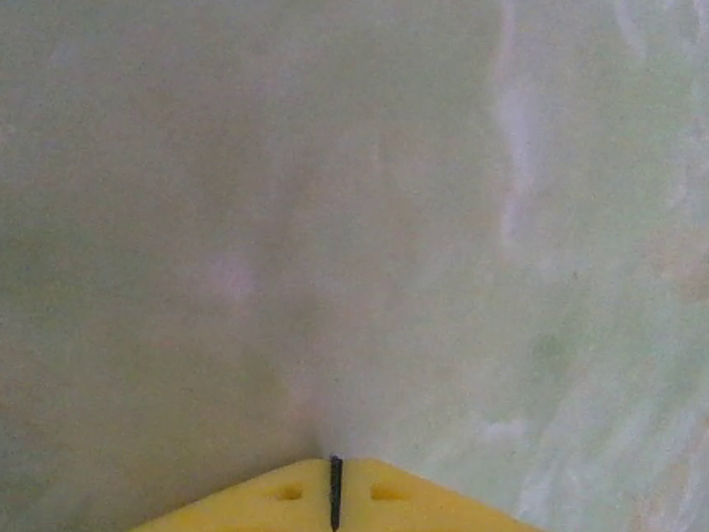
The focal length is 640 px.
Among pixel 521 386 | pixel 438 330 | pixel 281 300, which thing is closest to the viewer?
pixel 281 300

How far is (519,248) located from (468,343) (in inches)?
0.75

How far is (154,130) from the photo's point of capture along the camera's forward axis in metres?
0.066

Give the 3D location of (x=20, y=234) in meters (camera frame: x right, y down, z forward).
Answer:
(-0.032, -0.003, 0.060)

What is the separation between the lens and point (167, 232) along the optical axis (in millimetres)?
70

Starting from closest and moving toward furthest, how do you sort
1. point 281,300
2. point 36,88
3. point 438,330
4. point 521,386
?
point 36,88 < point 281,300 < point 438,330 < point 521,386

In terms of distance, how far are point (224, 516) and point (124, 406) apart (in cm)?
1.7

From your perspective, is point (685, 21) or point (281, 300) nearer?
point (281, 300)

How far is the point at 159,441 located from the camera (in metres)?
0.076

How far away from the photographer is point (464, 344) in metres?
0.110

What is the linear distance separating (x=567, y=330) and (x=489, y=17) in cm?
6.6

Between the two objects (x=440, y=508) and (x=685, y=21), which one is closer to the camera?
(x=440, y=508)

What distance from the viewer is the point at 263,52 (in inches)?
2.82

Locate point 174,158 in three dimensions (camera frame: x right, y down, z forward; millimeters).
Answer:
(-19, -12, 68)

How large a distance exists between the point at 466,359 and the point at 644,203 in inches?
2.33

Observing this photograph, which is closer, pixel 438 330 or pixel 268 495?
pixel 268 495

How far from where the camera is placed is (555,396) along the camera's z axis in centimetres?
13.4

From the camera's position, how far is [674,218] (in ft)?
0.491

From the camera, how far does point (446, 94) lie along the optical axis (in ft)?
0.302

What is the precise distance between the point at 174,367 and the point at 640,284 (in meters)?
0.112

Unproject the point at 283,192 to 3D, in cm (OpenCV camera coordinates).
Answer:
(-0.9, -0.9, 7.8)

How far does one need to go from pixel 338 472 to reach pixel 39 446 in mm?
37

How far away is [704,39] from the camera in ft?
0.454
